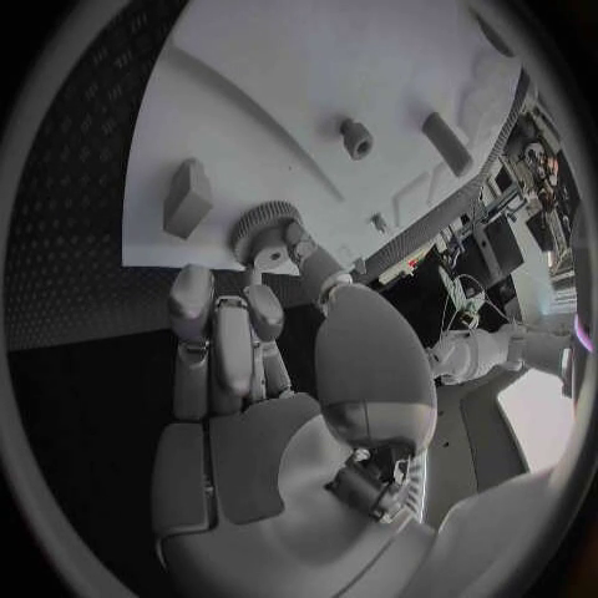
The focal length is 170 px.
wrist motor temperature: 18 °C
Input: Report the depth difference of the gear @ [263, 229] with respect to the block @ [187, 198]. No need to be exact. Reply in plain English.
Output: Compared with the block @ [187, 198], the gear @ [263, 229] is farther from the lens by 0.07 meters.
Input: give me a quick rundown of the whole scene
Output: A grey robot hand is at a gear on the edge of a pale work surface, seen through a round fisheye view. A rectangular block, a cylindrical peg and a few smaller parts are spread across the surface. Another robot arm and some cluttered equipment are visible off to the right.
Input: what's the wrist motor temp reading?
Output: The wrist motor temperature reads 18 °C.
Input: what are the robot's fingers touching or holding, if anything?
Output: a grey toothed gear
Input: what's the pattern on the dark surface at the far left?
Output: rows of small light marks
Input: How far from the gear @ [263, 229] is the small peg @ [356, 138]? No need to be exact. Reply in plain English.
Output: The 3D distance between the small peg @ [356, 138] and the gear @ [263, 229] comes to 0.08 meters.
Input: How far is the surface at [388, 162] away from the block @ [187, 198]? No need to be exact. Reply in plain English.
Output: The Euclidean distance from the surface at [388, 162] to the block @ [187, 198] measures 0.14 meters.
